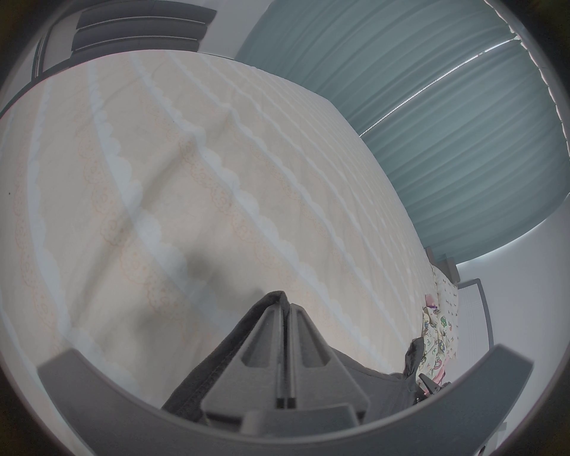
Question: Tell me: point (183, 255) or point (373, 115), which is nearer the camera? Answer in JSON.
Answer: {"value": "point (183, 255)"}

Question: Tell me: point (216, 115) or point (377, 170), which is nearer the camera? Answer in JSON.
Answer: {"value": "point (216, 115)"}

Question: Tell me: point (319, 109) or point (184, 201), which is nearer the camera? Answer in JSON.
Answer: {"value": "point (184, 201)"}

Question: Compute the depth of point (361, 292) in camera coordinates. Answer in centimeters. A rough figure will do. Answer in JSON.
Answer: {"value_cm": 20}

